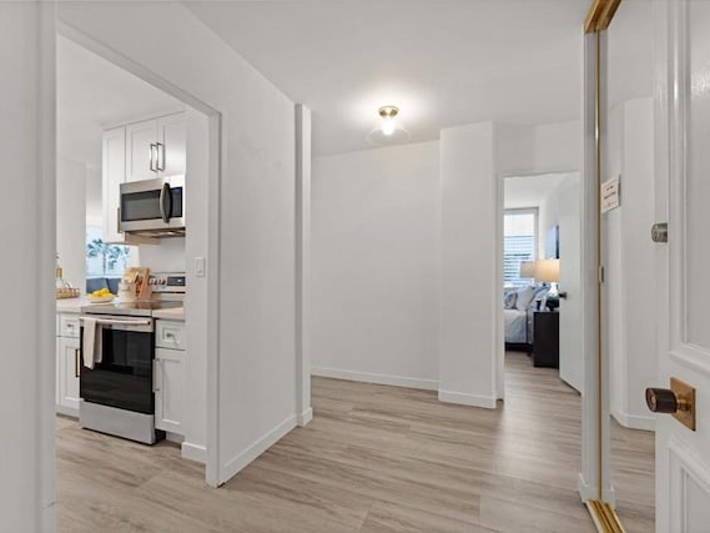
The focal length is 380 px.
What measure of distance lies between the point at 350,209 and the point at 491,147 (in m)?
1.53

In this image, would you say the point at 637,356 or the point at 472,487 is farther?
the point at 472,487

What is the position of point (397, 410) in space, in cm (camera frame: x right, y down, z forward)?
(35, 119, 316)

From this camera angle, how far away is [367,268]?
13.2ft

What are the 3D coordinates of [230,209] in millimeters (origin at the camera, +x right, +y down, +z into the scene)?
(-696, -320, 2107)

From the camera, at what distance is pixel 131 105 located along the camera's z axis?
278 cm

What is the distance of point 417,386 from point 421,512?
1.97 metres

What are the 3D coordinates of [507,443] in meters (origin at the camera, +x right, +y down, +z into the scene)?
(1.01, 1.17, 2.52)

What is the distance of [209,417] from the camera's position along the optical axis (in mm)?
1996

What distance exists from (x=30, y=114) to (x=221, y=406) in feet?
5.52

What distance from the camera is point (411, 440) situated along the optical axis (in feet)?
8.46

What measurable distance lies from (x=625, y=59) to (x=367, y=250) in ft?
9.19

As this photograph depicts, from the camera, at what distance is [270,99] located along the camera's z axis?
2.54m

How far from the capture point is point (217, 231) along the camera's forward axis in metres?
2.02

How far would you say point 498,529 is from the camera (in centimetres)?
169

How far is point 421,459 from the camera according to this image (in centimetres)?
230

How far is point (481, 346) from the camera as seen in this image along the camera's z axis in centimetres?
328

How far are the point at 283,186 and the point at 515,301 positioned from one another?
15.4 ft

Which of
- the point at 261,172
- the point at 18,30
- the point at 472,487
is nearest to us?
the point at 18,30

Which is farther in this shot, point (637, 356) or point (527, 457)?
point (527, 457)

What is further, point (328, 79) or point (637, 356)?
point (328, 79)

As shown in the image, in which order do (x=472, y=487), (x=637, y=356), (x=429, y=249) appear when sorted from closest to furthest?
1. (x=637, y=356)
2. (x=472, y=487)
3. (x=429, y=249)

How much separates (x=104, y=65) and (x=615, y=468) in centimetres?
336
